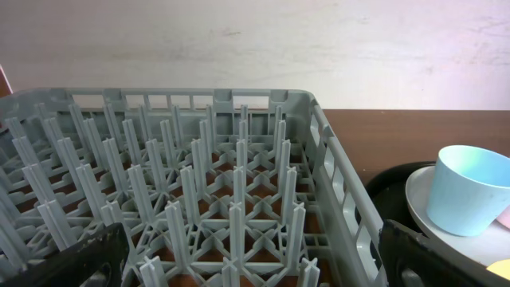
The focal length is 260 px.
> Does the end effector need a leftward or rightward shift to align with the light-blue cup @ x=470, y=190?
right
> Find the distance between the light-blue cup @ x=470, y=190 and the camera. (in centimeters) Digits only.
26.9
